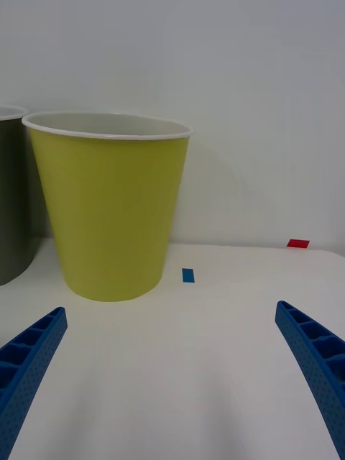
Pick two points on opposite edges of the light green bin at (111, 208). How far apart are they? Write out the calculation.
True size ≈ 27.5 cm
Edges: (95, 301), (107, 113)
Size in pixels = √((107 - 95)² + (301 - 113)²) = 188 px
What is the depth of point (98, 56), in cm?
40.3
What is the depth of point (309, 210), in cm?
54.4
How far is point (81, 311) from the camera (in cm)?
37.3
